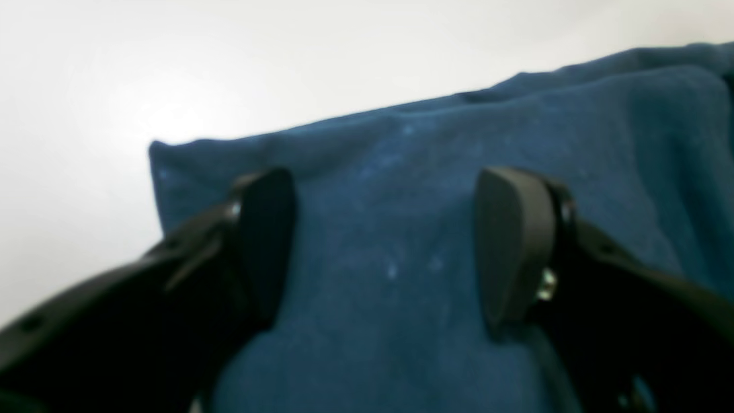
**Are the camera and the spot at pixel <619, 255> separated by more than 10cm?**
nope

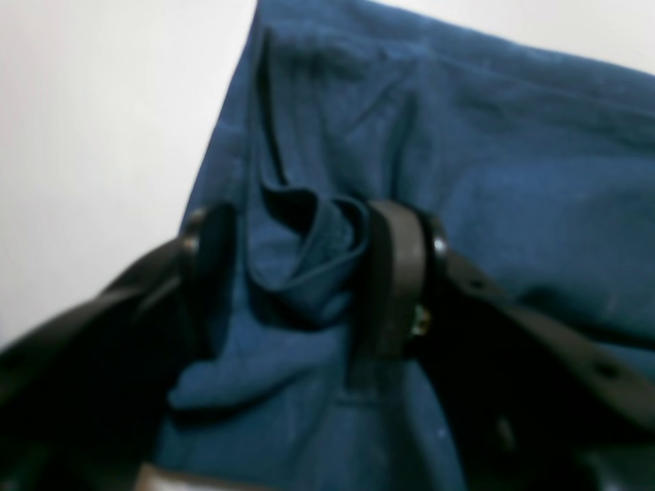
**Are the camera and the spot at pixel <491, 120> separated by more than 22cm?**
nope

